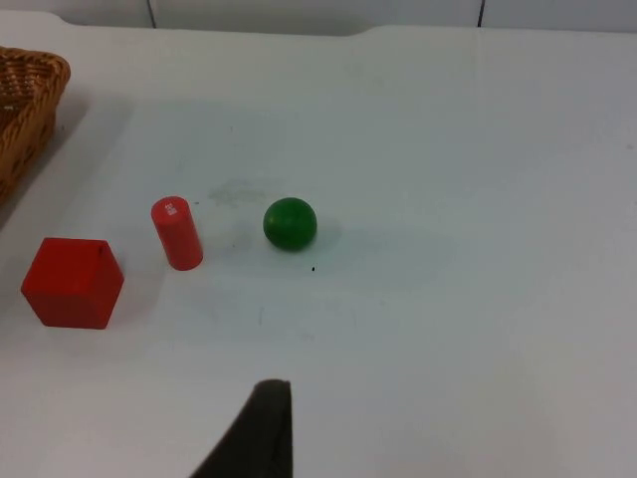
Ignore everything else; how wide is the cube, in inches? 2.9
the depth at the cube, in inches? 16.9
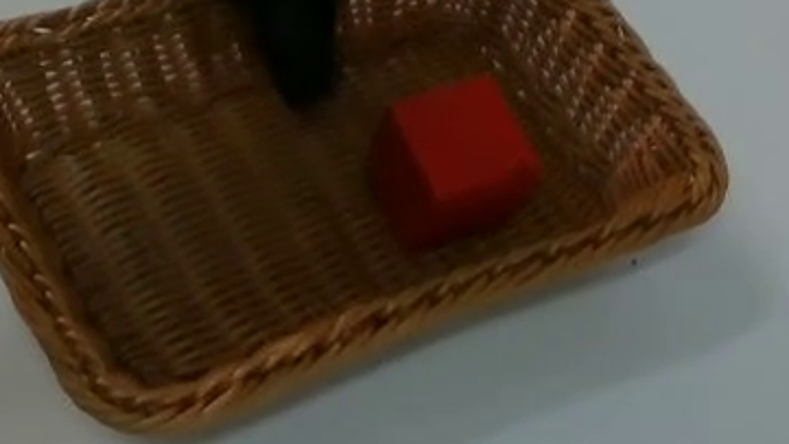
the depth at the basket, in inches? 18.6
